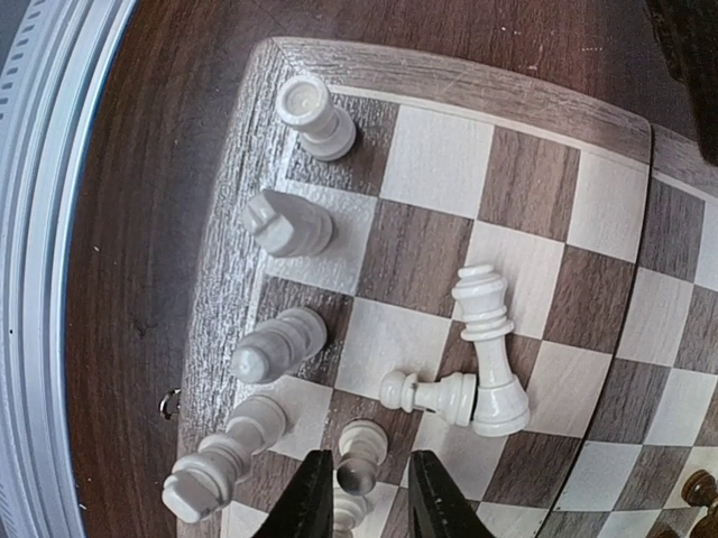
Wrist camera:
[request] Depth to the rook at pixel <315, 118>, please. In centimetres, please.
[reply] 8.3cm
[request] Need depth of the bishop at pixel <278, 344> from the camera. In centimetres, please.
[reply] 8.4cm
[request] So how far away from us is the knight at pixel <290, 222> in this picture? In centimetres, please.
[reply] 8.1cm
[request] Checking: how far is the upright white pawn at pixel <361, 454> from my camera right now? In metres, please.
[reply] 0.100m
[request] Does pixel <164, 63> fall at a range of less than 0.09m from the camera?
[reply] no
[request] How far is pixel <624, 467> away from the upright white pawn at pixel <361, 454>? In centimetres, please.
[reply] 10.0cm
